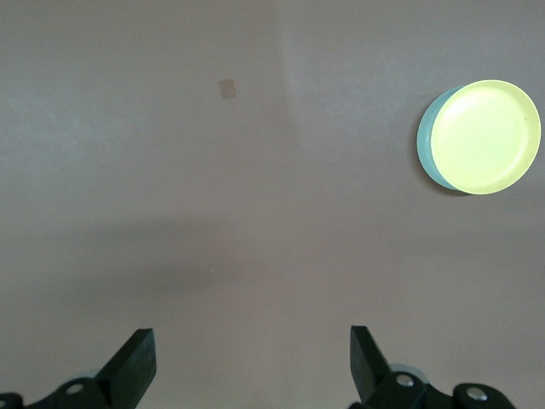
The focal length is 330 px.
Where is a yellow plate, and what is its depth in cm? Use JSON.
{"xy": [486, 137], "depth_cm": 55.4}
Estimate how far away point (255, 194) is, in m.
0.577
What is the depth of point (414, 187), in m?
0.583
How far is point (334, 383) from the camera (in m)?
0.644
